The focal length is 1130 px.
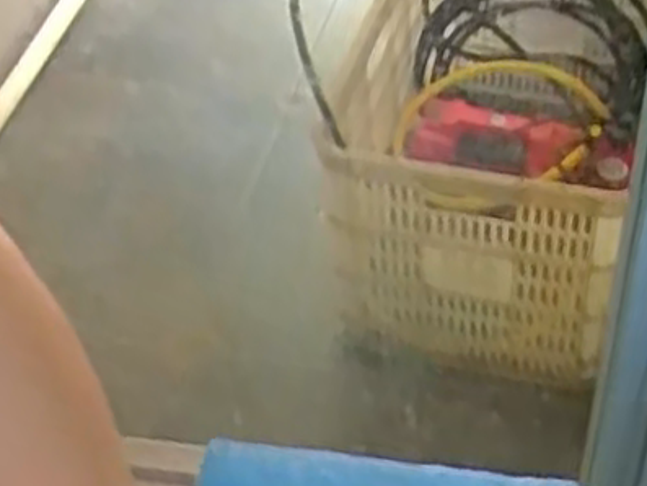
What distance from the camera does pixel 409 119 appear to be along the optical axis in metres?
1.839

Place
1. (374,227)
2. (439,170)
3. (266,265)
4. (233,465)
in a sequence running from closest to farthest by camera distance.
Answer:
1. (233,465)
2. (439,170)
3. (374,227)
4. (266,265)

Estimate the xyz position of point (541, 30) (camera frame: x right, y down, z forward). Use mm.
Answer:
(366, -357, 1882)

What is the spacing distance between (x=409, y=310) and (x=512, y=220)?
1.027 ft

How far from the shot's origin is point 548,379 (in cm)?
159.1

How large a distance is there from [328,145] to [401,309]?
28.2 cm

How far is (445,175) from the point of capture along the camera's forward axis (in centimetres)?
138.1

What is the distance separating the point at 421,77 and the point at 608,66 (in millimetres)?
333

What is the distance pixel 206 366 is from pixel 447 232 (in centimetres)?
74.8

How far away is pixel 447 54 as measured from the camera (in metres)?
1.918

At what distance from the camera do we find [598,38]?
1858 millimetres

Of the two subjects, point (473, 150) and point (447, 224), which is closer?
point (447, 224)

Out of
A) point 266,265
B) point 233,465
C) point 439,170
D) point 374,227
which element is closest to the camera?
point 233,465

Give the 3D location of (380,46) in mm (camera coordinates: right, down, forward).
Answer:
(94, -320, 1855)

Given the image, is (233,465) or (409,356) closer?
(233,465)

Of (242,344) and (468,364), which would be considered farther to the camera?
(242,344)

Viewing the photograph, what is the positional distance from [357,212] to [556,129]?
0.330 meters

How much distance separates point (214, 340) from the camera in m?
2.065

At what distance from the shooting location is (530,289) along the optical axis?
1.487 meters

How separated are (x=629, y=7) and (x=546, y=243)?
60.6cm

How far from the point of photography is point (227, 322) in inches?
80.18

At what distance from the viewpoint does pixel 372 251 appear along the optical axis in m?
1.589

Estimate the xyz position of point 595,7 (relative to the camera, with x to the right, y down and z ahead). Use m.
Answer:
(0.437, -0.379, 1.796)
